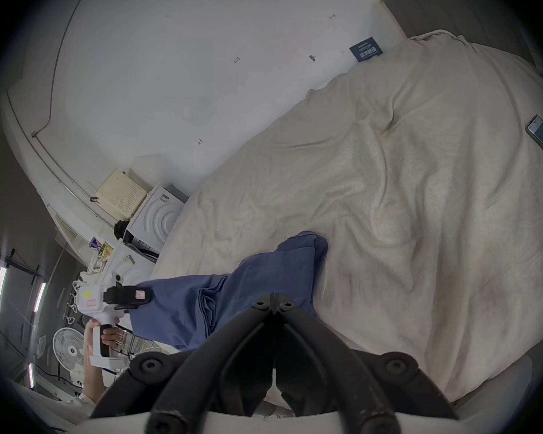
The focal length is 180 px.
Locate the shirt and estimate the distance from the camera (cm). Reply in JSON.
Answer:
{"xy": [258, 279], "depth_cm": 21.0}

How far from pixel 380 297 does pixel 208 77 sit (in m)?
1.296

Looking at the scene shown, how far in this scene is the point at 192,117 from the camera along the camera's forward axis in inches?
42.00

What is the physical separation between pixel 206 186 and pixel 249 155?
49.8cm

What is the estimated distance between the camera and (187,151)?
4.254ft

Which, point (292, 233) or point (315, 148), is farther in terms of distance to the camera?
point (315, 148)

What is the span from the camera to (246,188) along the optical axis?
0.553m

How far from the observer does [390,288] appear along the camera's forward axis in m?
0.145

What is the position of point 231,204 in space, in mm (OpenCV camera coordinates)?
(-133, -41, 569)

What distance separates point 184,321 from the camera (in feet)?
0.799

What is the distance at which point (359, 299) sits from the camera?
6.42 inches

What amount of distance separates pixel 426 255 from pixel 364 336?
10.4 centimetres

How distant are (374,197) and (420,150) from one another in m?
0.111

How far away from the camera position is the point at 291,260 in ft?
0.676

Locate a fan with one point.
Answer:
[68, 347]

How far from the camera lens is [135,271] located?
100.2 centimetres

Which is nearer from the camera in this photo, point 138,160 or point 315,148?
point 315,148

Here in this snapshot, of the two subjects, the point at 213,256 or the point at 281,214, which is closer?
the point at 281,214

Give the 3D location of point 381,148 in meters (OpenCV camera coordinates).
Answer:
(0.177, -0.110, 0.234)
